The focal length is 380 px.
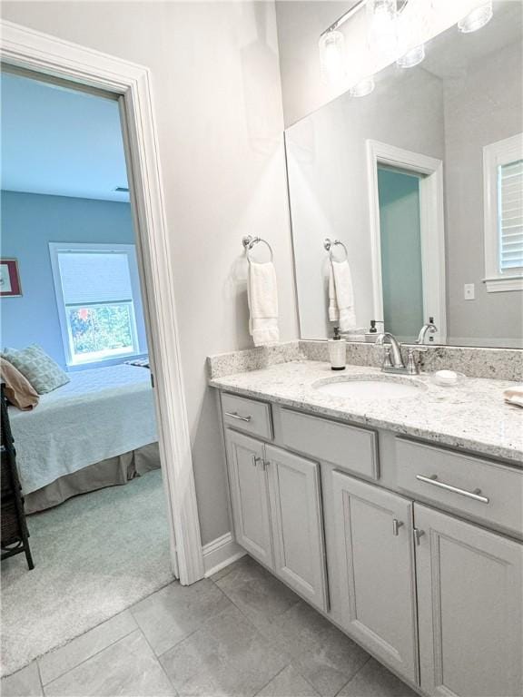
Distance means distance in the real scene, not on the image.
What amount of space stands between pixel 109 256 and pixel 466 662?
4.92m

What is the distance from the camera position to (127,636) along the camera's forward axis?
142 cm

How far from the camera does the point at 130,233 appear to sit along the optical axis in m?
4.80

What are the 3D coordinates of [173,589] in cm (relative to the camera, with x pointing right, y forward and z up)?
(-39, 165, -106)

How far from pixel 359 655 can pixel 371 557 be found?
1.51 ft

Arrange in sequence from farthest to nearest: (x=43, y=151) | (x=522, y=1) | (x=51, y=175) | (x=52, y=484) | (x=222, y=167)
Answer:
(x=51, y=175)
(x=43, y=151)
(x=52, y=484)
(x=222, y=167)
(x=522, y=1)

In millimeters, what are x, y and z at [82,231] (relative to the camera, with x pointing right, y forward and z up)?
(-2148, 4492, 1397)

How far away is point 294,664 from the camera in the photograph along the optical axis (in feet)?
4.12

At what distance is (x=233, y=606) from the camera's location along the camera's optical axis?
1527 millimetres

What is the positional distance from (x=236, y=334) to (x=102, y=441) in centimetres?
143

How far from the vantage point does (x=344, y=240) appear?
1780mm

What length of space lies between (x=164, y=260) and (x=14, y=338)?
3394 millimetres

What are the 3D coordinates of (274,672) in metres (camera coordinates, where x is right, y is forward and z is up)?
(0.04, 1.24, -1.07)

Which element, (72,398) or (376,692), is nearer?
(376,692)

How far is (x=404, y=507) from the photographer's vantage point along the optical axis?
98 centimetres

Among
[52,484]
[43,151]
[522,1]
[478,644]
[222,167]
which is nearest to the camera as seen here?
[478,644]

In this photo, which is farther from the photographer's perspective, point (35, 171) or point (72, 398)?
point (35, 171)

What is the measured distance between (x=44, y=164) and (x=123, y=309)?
76.2 inches

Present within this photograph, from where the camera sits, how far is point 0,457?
1.75 m

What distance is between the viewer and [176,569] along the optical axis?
170 centimetres

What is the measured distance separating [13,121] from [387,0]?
2.41 meters

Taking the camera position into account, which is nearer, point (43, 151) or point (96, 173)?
point (43, 151)

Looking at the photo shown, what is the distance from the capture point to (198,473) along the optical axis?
5.63ft
